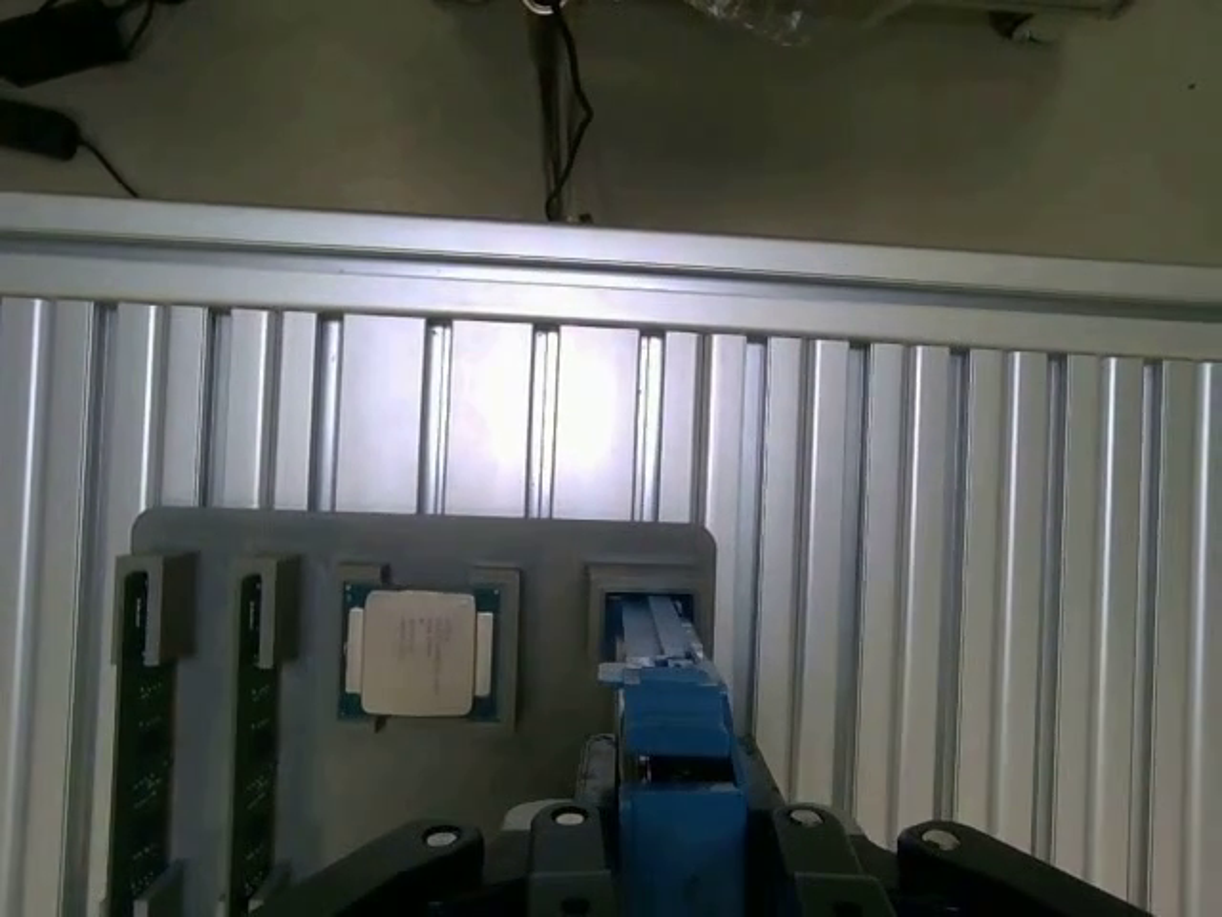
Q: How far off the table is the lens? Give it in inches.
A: 11.2 in
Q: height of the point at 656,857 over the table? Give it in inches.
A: 7.2 in
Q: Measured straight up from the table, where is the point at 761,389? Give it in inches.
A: 0.0 in
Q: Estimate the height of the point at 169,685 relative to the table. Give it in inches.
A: 0.8 in
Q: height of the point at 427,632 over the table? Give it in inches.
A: 1.0 in
